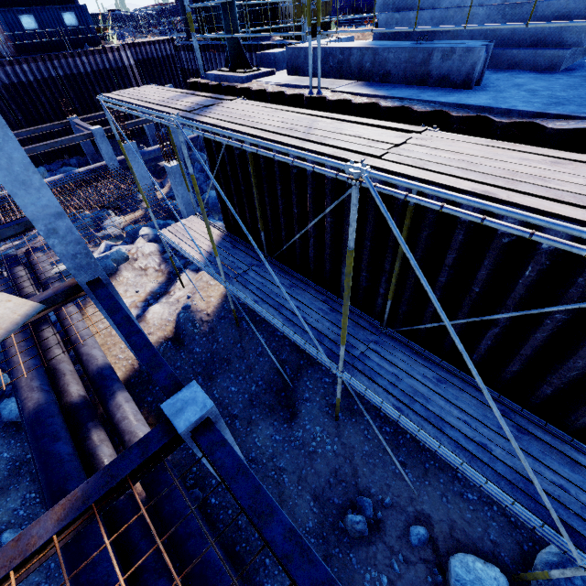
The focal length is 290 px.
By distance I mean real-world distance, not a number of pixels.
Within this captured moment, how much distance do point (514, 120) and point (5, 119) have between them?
3155 centimetres

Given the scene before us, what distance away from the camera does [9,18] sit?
21.0m

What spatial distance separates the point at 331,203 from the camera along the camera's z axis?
230 inches

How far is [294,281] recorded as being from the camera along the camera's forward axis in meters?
7.81

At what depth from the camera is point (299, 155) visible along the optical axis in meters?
3.51

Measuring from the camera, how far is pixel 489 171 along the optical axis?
268 centimetres

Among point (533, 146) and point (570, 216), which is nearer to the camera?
point (570, 216)

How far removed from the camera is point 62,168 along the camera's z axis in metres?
22.1

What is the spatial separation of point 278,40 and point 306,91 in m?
13.8

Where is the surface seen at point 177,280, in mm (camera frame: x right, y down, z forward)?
(-4901, -523, 12398)

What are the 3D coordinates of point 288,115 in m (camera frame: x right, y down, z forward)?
(-0.06, -2.79, 4.61)

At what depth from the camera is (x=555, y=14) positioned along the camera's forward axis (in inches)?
192

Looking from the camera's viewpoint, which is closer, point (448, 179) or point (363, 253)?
point (448, 179)

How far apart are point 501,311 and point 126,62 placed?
108ft

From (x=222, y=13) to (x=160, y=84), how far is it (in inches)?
1240

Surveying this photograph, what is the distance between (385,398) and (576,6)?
716cm

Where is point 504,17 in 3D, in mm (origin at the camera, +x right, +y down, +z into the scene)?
(3784, -4934, 5254)

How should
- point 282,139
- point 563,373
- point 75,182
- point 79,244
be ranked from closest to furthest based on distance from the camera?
point 282,139
point 563,373
point 79,244
point 75,182

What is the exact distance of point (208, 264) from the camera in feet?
26.1

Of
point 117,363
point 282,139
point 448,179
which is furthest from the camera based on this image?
point 117,363

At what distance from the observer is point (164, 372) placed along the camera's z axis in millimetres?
5121

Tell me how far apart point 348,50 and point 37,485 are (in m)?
13.1

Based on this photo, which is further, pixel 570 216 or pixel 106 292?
pixel 106 292
